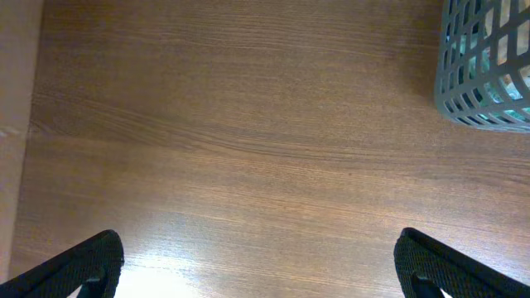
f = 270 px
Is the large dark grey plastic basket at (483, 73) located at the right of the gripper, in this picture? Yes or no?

Yes

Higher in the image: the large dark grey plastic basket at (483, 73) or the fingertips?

The large dark grey plastic basket at (483, 73)

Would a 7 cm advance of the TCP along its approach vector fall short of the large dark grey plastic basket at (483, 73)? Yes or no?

Yes

